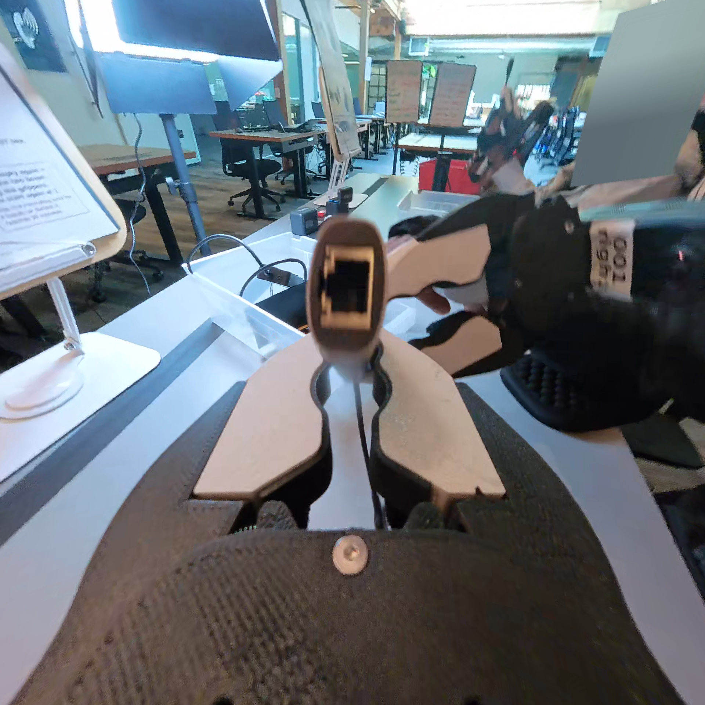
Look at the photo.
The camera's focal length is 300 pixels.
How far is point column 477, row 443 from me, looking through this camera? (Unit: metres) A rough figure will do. Looks like 0.07 metres.
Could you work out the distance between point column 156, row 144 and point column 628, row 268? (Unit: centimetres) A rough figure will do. Looks like 641 centimetres.
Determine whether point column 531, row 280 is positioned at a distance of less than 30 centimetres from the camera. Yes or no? yes
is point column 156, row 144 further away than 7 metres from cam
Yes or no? no
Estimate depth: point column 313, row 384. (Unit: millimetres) It's roughly 94 millimetres from the lens.
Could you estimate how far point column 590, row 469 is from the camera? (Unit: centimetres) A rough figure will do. Point column 590, row 469 sits about 32 centimetres away.
